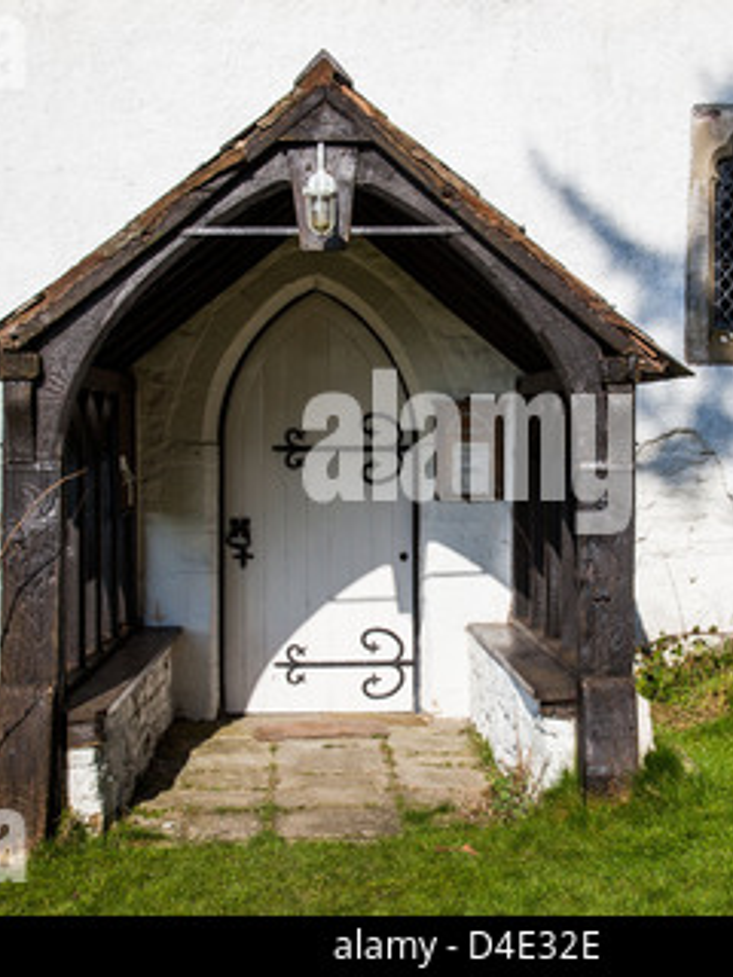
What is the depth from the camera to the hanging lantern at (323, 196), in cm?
477.3
